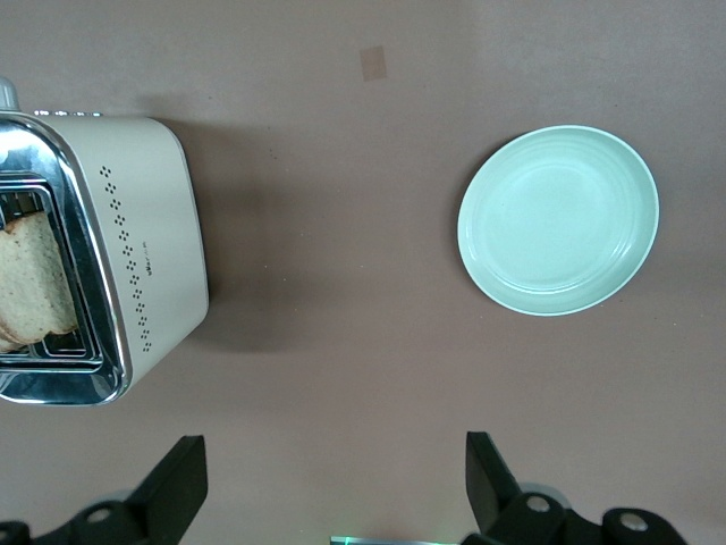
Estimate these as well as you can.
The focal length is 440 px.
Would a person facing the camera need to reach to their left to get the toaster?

no

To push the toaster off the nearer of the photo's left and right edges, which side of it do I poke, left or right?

right

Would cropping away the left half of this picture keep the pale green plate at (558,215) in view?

yes

